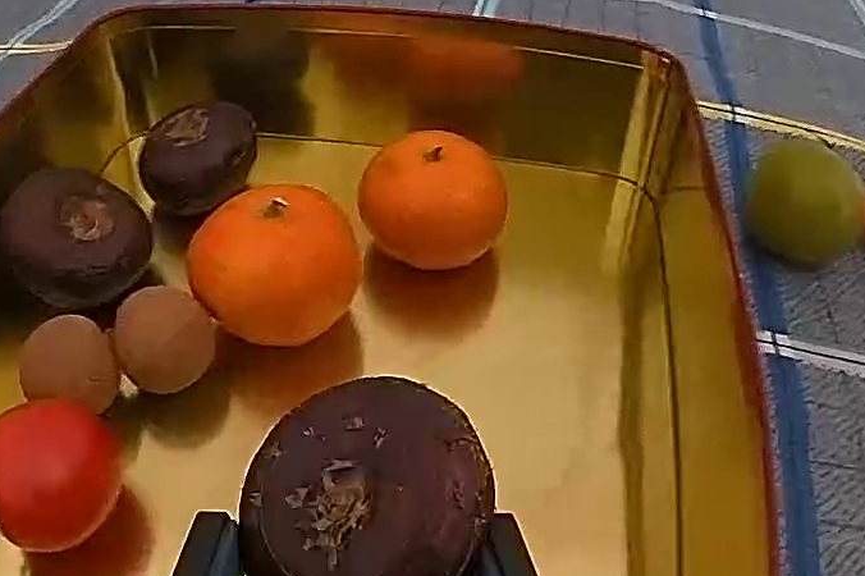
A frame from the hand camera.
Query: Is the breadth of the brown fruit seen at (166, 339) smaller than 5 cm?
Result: yes
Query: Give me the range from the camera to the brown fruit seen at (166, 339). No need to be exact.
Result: around 17 cm
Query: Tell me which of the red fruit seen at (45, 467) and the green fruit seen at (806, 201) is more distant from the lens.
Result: the green fruit
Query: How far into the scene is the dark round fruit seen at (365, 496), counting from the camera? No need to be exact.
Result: around 11 cm
